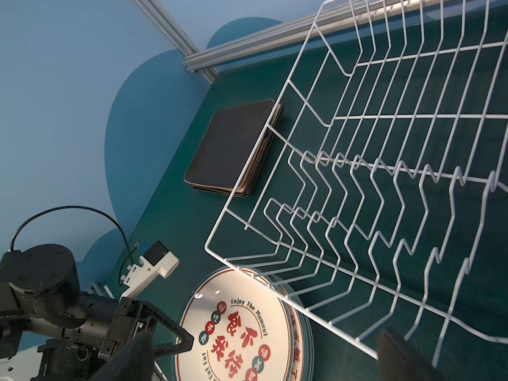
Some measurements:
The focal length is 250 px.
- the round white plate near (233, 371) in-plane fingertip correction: left: 34 mm, then down: 280 mm
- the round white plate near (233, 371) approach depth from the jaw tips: 154 mm
